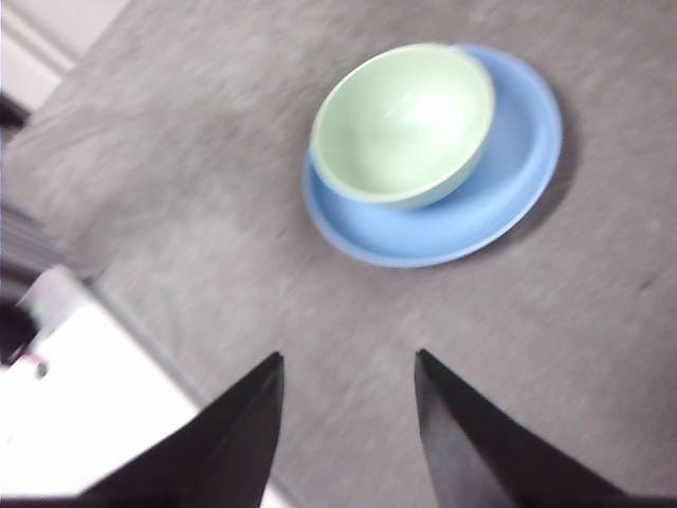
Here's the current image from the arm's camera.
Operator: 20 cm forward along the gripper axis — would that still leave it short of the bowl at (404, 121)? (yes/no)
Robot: yes
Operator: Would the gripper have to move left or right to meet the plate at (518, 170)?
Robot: Right!
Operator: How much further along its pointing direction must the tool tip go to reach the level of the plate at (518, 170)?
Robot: 9.8 in more.
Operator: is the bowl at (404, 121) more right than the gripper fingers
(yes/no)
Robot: yes
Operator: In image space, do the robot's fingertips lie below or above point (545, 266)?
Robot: In the photo, the robot's fingertips are below point (545, 266).
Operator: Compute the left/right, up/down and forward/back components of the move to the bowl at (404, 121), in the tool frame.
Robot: It's 1.9 in right, 1.2 in up and 12.4 in forward.
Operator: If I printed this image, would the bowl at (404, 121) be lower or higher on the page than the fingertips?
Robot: In the image, the bowl at (404, 121) appears higher than the fingertips.
